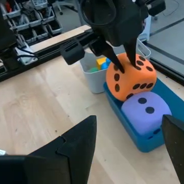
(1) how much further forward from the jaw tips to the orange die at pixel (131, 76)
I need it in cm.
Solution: 20.2
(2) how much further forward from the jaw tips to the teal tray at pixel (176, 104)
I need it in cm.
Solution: 21.0
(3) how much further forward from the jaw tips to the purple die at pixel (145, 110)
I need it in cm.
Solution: 18.1
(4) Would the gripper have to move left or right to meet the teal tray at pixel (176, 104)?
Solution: right
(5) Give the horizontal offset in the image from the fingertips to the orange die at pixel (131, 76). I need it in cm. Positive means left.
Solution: -2.3
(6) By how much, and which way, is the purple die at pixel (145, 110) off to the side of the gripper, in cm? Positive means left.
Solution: -5.0
